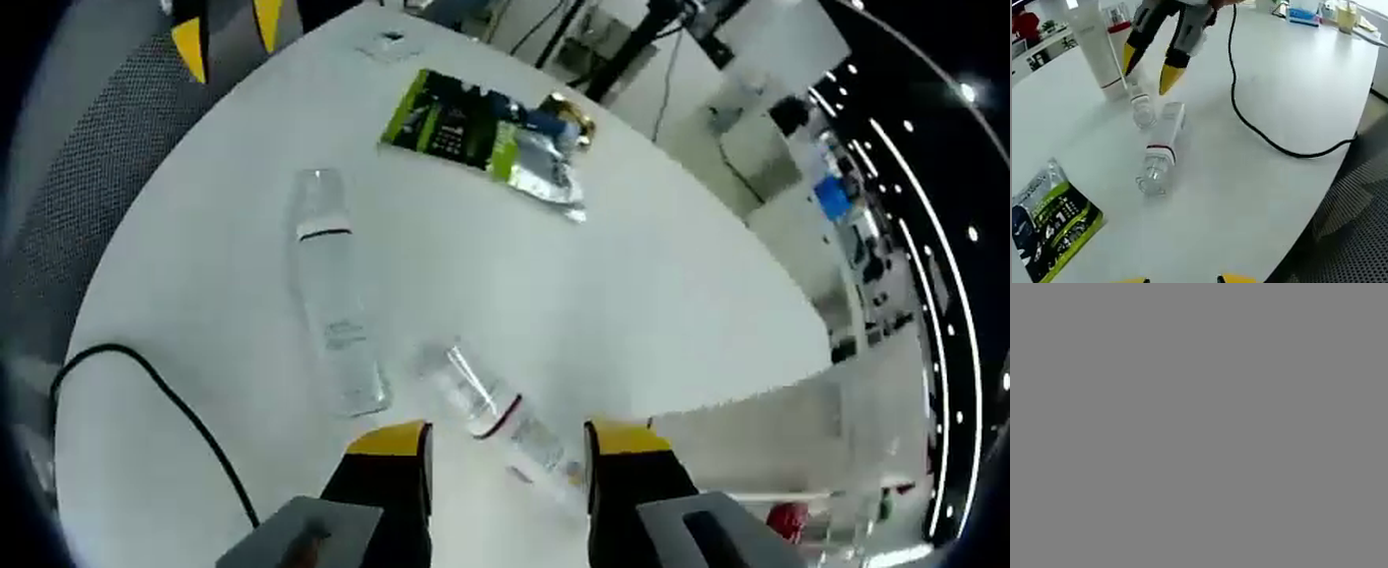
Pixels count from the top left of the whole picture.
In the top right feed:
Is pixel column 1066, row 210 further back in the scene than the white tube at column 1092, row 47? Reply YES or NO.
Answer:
NO
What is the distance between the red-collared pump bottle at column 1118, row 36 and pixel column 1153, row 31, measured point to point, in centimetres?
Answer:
8.8 centimetres
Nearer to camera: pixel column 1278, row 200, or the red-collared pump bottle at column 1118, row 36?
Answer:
Pixel column 1278, row 200
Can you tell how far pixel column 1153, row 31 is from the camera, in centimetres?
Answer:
25.1 centimetres
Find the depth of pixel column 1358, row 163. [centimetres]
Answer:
20.7 centimetres
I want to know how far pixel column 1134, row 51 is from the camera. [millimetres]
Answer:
257 millimetres
